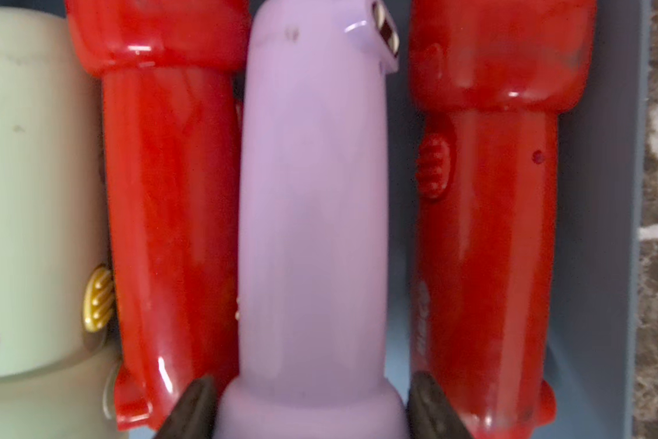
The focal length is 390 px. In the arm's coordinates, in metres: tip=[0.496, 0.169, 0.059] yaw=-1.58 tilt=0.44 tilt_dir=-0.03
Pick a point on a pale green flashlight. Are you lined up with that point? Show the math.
Pale green flashlight: at (20, 190)
Going straight down, the gripper lands at: (311, 398)
Gap right in the picture ≈ -0.072 m
Gap up in the picture ≈ 0.046 m
Picture right, in the arm's axes = (cos(yaw), sin(yaw)) = (cos(-1.58), sin(-1.58)) = (-0.009, -1.000)
Picture up, in the arm's axes = (-sin(yaw), cos(yaw)) = (1.000, -0.009)
Move = gap right × picture right + gap up × picture up = -0.072 × (-0.009, -1.000) + 0.046 × (1.000, -0.009) = (0.047, 0.072) m
Goal = tip + move = (0.496, 0.169) + (0.047, 0.072) = (0.543, 0.241) m
Length of the move = √(0.047² + 0.072²) = 0.086 m
Lined up (within 0.02 m)? 0.086 ≥ 0.02, so no
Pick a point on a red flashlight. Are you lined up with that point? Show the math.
Red flashlight: at (171, 129)
Going straight down, the gripper lands at: (311, 398)
Gap right in the picture ≈ -0.034 m
Gap up in the picture ≈ 0.061 m
Picture right, in the arm's axes = (cos(yaw), sin(yaw)) = (cos(-1.58), sin(-1.58)) = (-0.009, -1.000)
Picture up, in the arm's axes = (-sin(yaw), cos(yaw)) = (1.000, -0.009)
Move = gap right × picture right + gap up × picture up = -0.034 × (-0.009, -1.000) + 0.061 × (1.000, -0.009) = (0.061, 0.033) m
Goal = tip + move = (0.496, 0.169) + (0.061, 0.033) = (0.557, 0.202) m
Length of the move = √(0.061² + 0.033²) = 0.069 m
Lined up (within 0.02 m)? 0.069 ≥ 0.02, so no
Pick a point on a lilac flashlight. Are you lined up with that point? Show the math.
Lilac flashlight: at (312, 220)
Going straight down, the gripper lands at: (311, 398)
Gap right in the picture ≈ 0.000 m
Gap up in the picture ≈ 0.042 m
Picture right, in the arm's axes = (cos(yaw), sin(yaw)) = (cos(-1.58), sin(-1.58)) = (-0.009, -1.000)
Picture up, in the arm's axes = (-sin(yaw), cos(yaw)) = (1.000, -0.009)
Move = gap right × picture right + gap up × picture up = 0.000 × (-0.009, -1.000) + 0.042 × (1.000, -0.009) = (0.042, 0.000) m
Goal = tip + move = (0.496, 0.169) + (0.042, 0.000) = (0.538, 0.169) m
Length of the move = √(0.042² + 0.000²) = 0.042 m
Lined up (within 0.02 m)? 0.042 ≥ 0.02, so no
